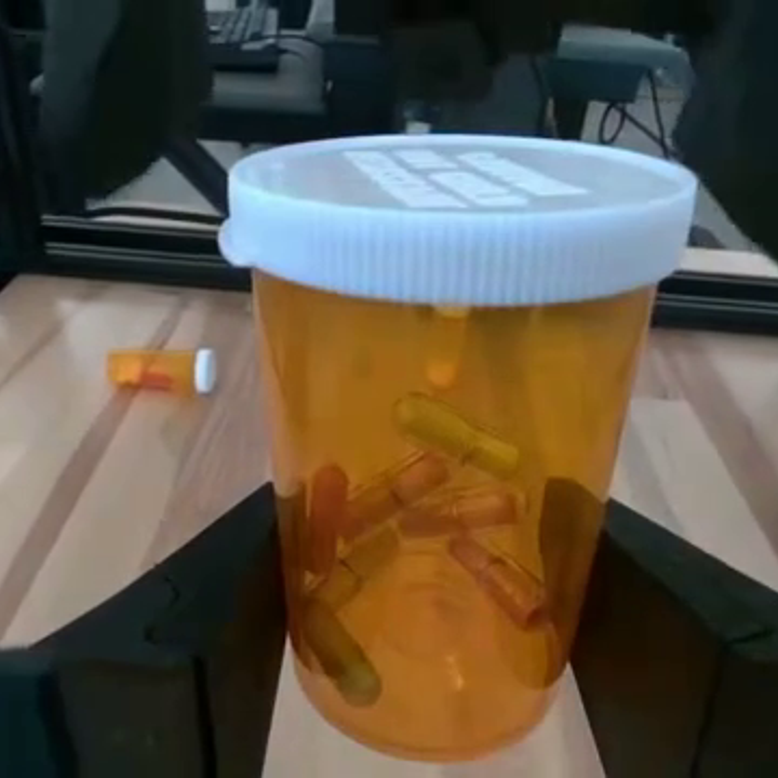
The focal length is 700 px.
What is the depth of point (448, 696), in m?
0.08
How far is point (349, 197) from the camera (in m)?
0.06
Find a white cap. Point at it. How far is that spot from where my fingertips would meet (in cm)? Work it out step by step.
Where the fingertips would meet: pixel (415, 511), depth ≈ 10.9 cm
White cap: pixel (439, 219), depth ≈ 5.8 cm
Ahead = object depth - fingertip depth = 5.8 - 10.9 = -5.1 cm
Right of the fingertips ≈ -0.3 cm
Down from the fingertips ≈ -3.3 cm
Total distance = sqrt(ahead^2 + right^2 + down^2) = sqrt((-5.1)^2 + (-0.3)^2 + (-3.3)^2) = 6.1 cm
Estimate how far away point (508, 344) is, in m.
0.06
